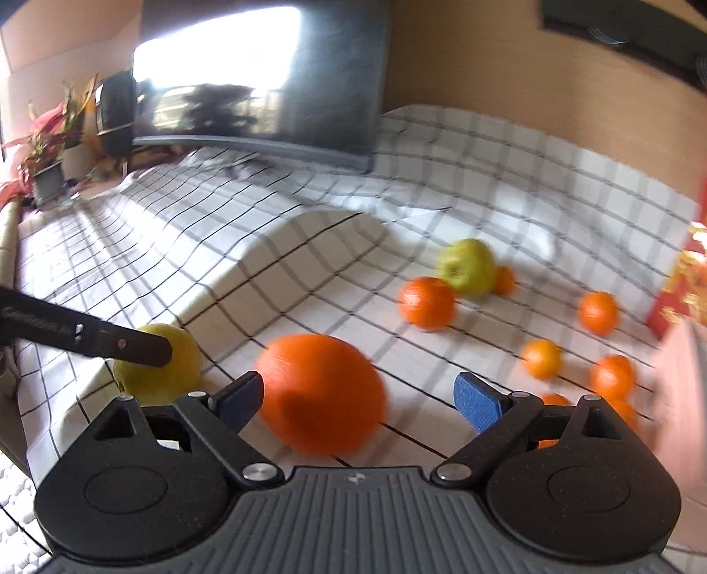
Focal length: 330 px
What's the camera's distance to the point at (228, 186) (mm)?

408 mm

Guess how far the point at (488, 237) is from the lens. (in mm)

343 mm

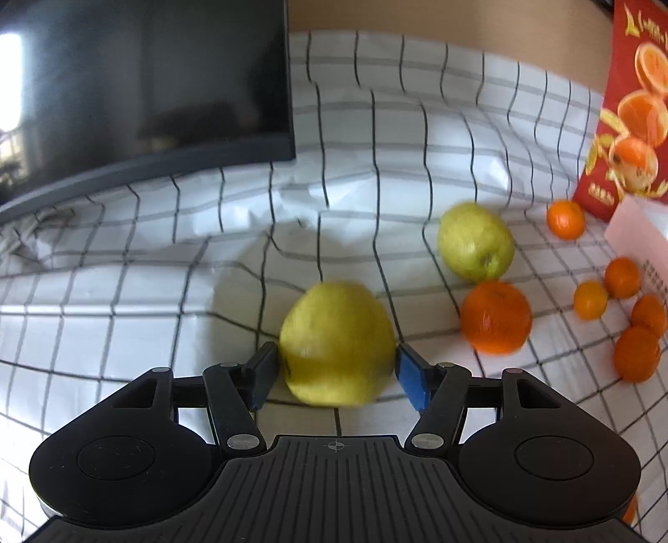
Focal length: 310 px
What's the camera's distance to the point at (317, 120) (mm)?

247 mm

Guess how far the point at (207, 165) is from the lens. (in mm)

170 mm

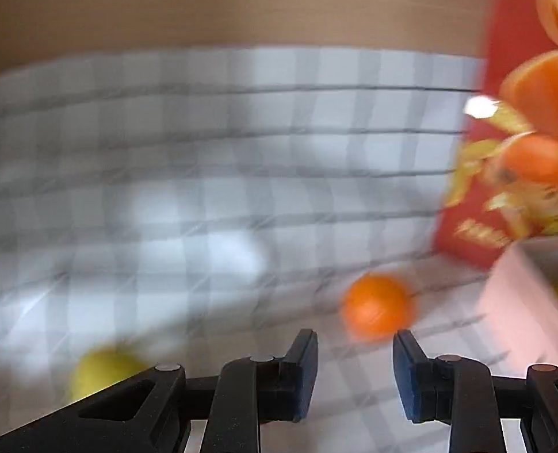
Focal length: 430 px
What's the camera's distance to the point at (420, 156) (mm)?

355 mm

Guess how far the point at (241, 336) is from the lens. (in mm)

285 mm

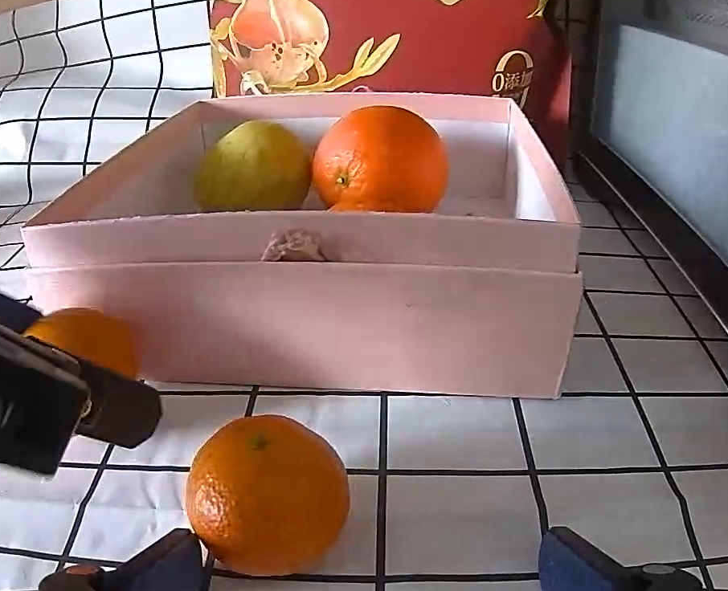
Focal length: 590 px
What's the camera's distance to the point at (465, 298) (mm)?

188 mm

Guess how far the point at (87, 461) is from the lens. (in mm)

184 mm

